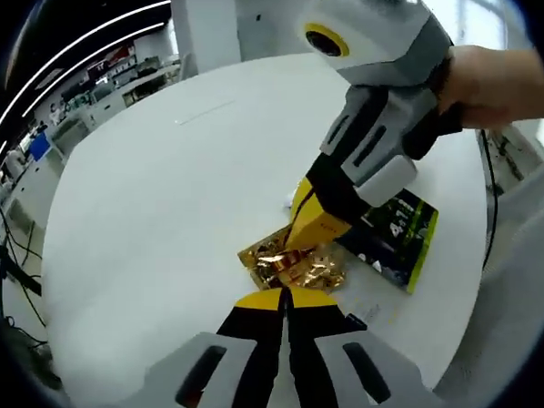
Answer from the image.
The distance from the camera to the surface at <333, 290> is 14.2 cm.
From the viewpoint of this photo, the surface at <153, 80> is 200.4 cm away.
The estimated depth of the surface at <397, 94> from the camera is 7.2 cm.
The surface at <386, 323> sits 11.5 cm from the camera.
The surface at <155, 180> appears at a camera distance of 25.2 cm.
As the crow flies, the surface at <219, 306> to the surface at <333, 290> is 9.5 cm.
Along the camera's viewing axis, the surface at <297, 159> is 25.1 cm out.
The distance between the lens and the surface at <219, 306> is 14.1 cm.
